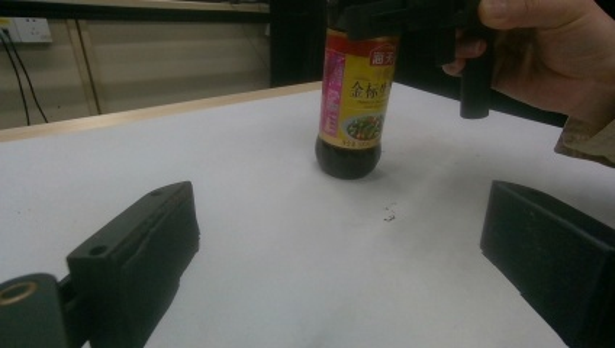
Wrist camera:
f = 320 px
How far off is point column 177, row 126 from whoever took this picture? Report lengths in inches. ~15.1 in.
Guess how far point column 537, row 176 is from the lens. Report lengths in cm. ~35.5 cm.
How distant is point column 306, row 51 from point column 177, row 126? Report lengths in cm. ~118.1 cm.
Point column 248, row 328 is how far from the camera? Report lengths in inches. ~6.6 in.
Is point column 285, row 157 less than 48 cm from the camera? Yes.
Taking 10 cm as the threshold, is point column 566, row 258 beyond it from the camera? No.
